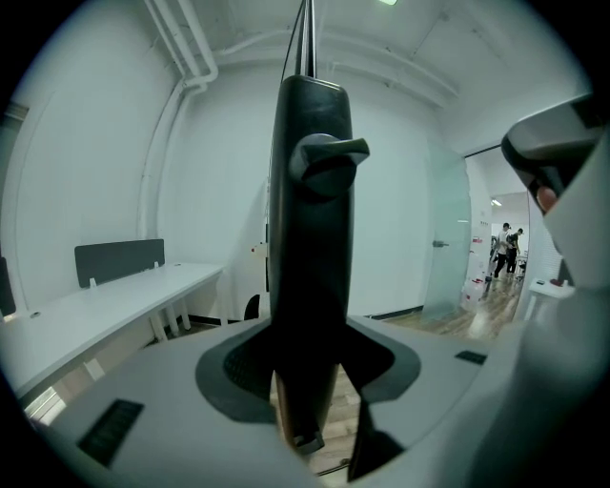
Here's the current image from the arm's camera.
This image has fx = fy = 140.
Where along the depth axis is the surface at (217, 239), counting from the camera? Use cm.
Around 131.2 cm.
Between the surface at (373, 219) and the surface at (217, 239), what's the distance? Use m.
Around 1.639 m.
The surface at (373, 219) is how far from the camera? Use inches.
Around 57.9 in.
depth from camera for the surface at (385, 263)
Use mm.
Around 1537 mm.
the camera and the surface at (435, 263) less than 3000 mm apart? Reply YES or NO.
YES.
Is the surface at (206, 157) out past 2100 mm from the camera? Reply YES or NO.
NO.
